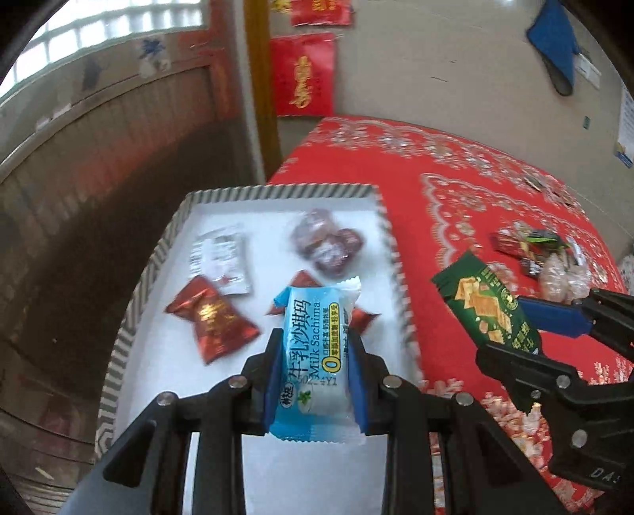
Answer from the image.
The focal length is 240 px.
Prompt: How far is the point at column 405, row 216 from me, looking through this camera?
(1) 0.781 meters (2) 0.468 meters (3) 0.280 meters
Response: 3

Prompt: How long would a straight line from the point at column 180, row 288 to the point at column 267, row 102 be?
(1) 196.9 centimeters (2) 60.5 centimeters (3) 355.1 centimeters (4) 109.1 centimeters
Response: 2

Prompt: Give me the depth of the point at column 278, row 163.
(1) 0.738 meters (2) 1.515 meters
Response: 1

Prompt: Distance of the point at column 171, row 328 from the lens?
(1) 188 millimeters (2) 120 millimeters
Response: 1

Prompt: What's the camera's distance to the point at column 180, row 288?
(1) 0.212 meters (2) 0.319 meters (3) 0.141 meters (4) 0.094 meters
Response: 1

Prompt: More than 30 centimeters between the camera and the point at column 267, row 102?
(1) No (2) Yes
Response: 2

